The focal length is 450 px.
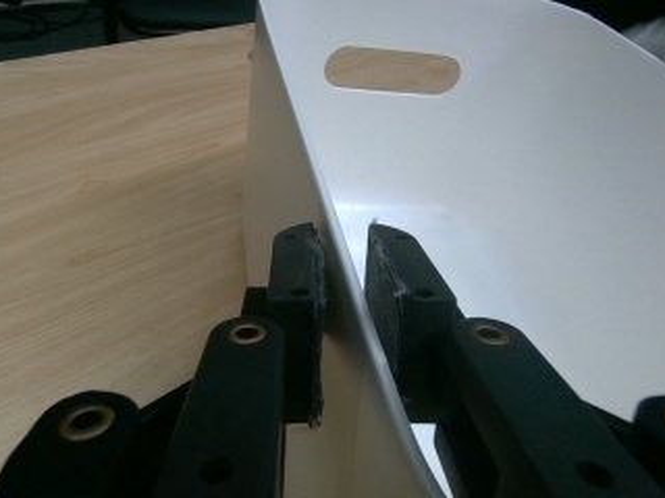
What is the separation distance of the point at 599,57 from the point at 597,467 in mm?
264

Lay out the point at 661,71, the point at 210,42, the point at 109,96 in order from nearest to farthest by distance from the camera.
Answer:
1. the point at 661,71
2. the point at 109,96
3. the point at 210,42

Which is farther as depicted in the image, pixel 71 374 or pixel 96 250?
pixel 96 250

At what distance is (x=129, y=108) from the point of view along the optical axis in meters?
0.361

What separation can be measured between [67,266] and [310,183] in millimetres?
192

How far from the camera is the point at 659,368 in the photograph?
0.216 meters

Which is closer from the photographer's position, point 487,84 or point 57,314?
point 57,314

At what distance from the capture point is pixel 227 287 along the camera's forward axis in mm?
256

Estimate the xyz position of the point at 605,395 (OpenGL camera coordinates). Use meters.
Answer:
(0.135, -0.073, -0.232)

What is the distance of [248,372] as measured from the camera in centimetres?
6.2

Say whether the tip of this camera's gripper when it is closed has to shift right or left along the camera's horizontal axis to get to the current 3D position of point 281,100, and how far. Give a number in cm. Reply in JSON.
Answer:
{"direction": "left", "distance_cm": 2.0}

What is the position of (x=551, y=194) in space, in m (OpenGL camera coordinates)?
(0.127, 0.032, -0.272)

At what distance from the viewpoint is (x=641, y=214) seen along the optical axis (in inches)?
9.12

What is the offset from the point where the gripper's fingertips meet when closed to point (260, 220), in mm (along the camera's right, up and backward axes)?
(-35, 21, -95)

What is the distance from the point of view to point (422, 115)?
0.292 metres

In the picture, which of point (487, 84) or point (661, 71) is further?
point (487, 84)

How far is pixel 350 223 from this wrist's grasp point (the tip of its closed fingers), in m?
0.191

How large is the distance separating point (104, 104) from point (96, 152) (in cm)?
6.8

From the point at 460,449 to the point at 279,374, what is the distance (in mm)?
30

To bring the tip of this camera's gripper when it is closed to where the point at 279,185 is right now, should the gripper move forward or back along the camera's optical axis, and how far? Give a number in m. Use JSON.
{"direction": "forward", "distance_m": 0.056}

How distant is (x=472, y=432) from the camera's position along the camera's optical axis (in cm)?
6.6

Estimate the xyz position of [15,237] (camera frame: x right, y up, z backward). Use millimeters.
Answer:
(-184, 7, -248)

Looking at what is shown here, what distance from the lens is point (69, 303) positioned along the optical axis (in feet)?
0.744

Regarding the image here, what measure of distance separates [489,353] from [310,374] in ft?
0.096

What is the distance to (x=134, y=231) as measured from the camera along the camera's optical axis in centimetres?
27.0

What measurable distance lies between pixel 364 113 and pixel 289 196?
0.504ft

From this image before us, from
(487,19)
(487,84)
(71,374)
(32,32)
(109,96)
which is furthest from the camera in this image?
(32,32)
